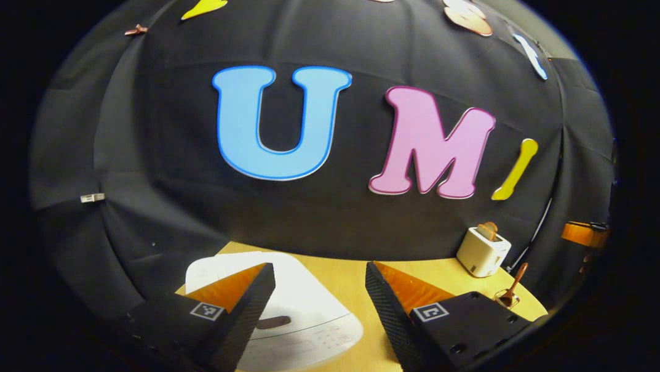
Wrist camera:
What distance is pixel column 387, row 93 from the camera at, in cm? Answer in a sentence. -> Pixel column 387, row 93 has a depth from the camera of 40.0 cm.
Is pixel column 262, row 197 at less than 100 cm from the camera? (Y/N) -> Y
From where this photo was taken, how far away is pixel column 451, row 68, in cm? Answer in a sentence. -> The z-distance from the camera to pixel column 451, row 68 is 35.7 cm.
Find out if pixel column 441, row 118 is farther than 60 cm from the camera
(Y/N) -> N
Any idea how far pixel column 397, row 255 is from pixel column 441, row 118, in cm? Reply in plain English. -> Straight-line distance, pixel column 397, row 255 to pixel column 441, row 118: 55.7 cm.
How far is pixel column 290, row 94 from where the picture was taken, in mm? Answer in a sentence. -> Pixel column 290, row 94 lies at roughly 400 mm from the camera.
